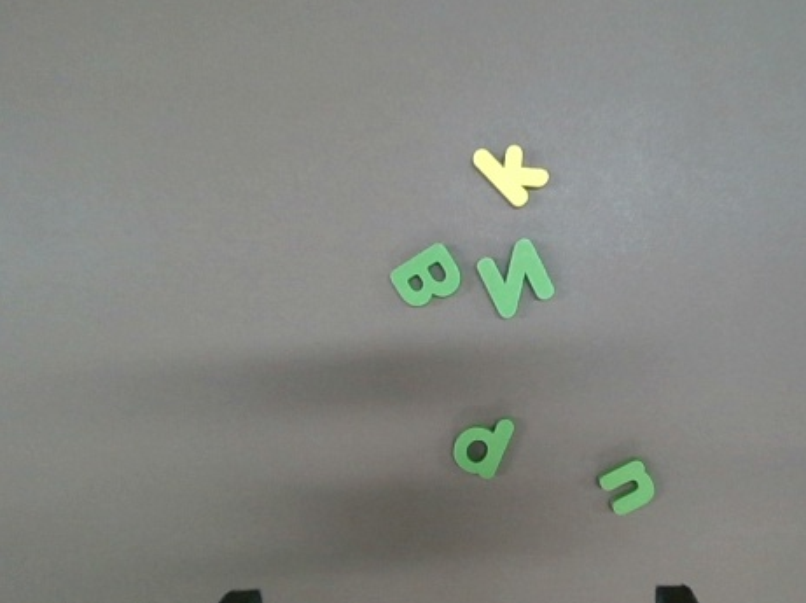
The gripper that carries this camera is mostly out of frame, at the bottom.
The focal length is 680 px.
gripper pushed 11 cm where it points... still short of the green letters? Return a boolean.
true

gripper axis vs the green letters: inside 2.3 cm? Return a boolean.
true

